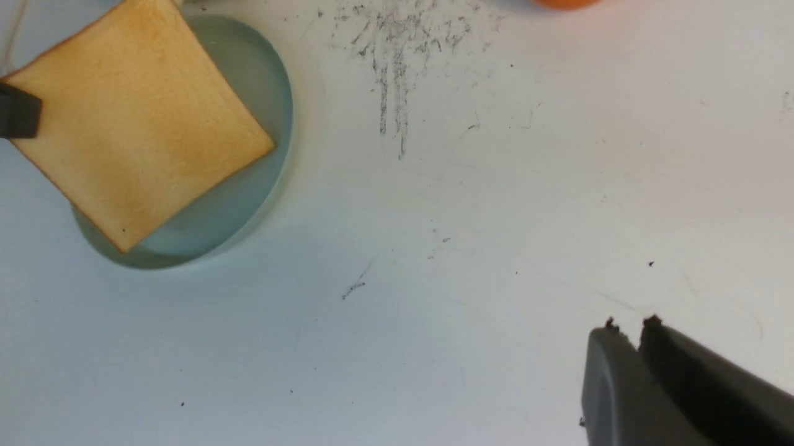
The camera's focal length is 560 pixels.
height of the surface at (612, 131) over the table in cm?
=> 0.0 cm
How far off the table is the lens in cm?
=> 30.0 cm
